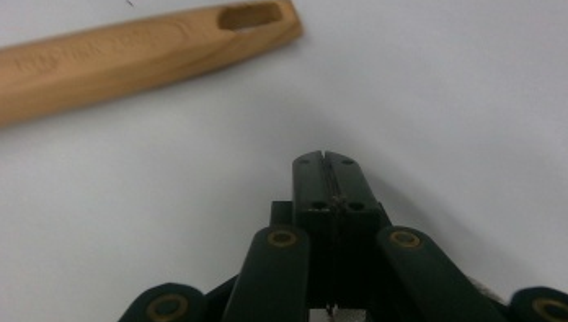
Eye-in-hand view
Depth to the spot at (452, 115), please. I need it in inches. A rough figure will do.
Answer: 6 inches, roughly.
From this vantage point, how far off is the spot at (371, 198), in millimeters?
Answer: 83 millimeters.
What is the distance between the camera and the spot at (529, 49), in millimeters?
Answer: 152 millimeters.
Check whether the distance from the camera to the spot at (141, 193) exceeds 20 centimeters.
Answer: no
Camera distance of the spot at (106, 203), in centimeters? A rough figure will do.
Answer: That's 11 centimeters.
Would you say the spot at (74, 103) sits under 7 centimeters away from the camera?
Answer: no
